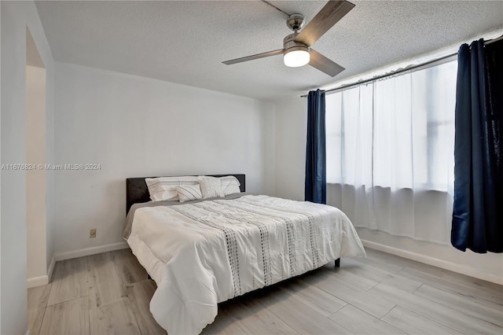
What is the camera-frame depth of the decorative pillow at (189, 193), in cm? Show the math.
Opposite edges: (176, 192), (201, 192)
Physical size parallel to the image plane ≈ 33.4 cm
Size in the image = 201 - 176 = 25 px
Focal length ≈ 230 px
Depth = focal length · physical size / size in the image = 230 · 33.4 / 25 = 307.3 cm
